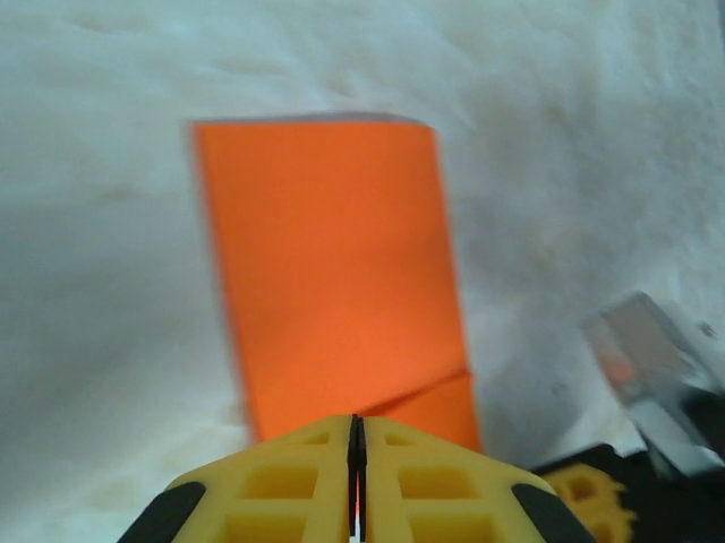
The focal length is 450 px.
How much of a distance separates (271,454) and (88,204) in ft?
0.266

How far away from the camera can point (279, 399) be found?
5.46 inches

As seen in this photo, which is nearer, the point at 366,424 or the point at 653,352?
the point at 366,424

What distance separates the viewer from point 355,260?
0.160 metres

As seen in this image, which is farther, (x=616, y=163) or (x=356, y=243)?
(x=616, y=163)

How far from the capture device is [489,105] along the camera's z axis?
21.4cm

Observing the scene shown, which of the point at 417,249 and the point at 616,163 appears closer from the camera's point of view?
the point at 417,249

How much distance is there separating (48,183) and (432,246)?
0.131m

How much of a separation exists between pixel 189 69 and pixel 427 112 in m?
0.099

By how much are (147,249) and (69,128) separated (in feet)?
0.114

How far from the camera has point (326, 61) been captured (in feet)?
0.517

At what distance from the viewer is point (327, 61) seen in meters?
0.158

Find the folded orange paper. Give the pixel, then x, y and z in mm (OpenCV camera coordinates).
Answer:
(340, 283), at (-5, 3, 155)

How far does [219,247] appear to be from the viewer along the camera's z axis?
0.130 metres

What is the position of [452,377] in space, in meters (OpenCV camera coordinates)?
(0.041, 0.043, 0.186)

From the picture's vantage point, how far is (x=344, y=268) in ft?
0.514

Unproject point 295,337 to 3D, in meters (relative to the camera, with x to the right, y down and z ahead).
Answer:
(-0.019, 0.020, 0.143)

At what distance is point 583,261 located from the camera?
259mm
